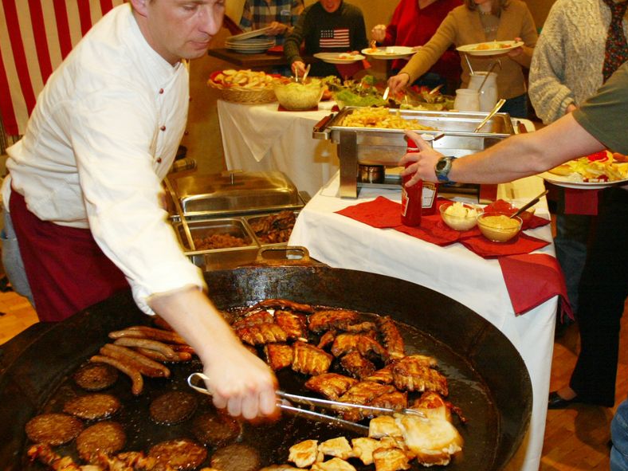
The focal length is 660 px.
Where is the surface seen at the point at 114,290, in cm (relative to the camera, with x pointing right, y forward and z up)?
(-71, 237, -19)

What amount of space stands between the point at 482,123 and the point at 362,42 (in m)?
3.10

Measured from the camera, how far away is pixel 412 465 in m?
1.57

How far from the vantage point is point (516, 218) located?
7.45ft

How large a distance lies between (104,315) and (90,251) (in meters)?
0.34

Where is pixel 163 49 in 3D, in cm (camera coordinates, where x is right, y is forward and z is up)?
(-41, 180, 51)

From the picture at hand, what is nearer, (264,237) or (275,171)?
(264,237)

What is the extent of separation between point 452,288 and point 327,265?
0.43 meters

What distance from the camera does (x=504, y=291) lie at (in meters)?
2.13

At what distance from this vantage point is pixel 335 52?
538cm

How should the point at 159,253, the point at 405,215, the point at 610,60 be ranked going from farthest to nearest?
the point at 610,60, the point at 405,215, the point at 159,253

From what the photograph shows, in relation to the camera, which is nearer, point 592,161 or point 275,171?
point 592,161

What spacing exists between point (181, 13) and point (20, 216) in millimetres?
1076

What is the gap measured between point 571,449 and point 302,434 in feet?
6.15

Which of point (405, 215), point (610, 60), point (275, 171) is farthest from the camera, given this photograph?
point (275, 171)

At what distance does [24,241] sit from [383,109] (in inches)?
62.3

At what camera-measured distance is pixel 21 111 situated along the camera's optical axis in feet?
17.9

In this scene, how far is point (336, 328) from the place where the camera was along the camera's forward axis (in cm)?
204

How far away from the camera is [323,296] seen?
2.23m

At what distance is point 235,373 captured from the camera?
1.28 meters

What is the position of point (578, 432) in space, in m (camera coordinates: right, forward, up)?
(1.24, 3.16, -0.92)

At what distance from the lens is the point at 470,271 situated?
7.16 feet

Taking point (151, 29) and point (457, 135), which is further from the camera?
point (457, 135)
